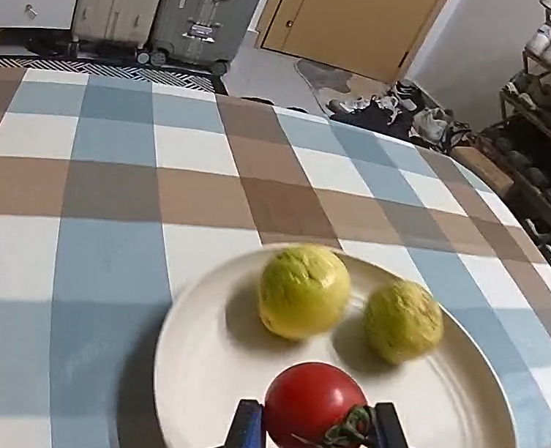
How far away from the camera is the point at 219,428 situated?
0.178 metres

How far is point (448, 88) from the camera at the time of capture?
7.703ft

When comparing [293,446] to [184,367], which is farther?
[184,367]

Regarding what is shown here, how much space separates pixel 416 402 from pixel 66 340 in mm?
186

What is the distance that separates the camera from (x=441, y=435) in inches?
8.39

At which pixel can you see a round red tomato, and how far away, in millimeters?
[314, 423], 109 millimeters

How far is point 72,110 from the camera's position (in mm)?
337

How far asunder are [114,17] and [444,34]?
1.878 metres

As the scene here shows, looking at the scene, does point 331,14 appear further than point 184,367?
Yes

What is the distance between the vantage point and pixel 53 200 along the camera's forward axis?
0.834 ft

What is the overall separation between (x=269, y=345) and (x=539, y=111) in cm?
167.7

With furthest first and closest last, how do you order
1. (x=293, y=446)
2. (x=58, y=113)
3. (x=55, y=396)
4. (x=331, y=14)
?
(x=331, y=14)
(x=58, y=113)
(x=55, y=396)
(x=293, y=446)

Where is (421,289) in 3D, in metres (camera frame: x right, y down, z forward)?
(0.079, 0.035, 0.235)

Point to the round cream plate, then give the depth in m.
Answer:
[482,425], 0.217 m

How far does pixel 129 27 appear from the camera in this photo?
1.467 m

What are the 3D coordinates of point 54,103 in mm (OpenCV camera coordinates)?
(-185, -107, 338)

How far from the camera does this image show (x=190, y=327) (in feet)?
0.667

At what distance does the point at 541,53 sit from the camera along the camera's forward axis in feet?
4.645

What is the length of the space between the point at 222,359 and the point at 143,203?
0.122 m
